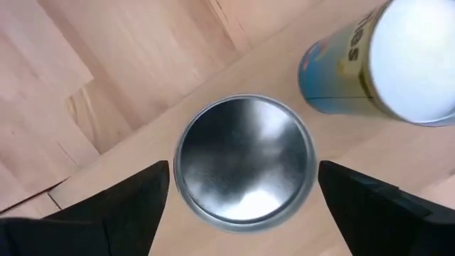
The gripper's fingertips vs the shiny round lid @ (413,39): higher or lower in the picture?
lower

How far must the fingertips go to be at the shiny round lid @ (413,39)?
9.6 centimetres

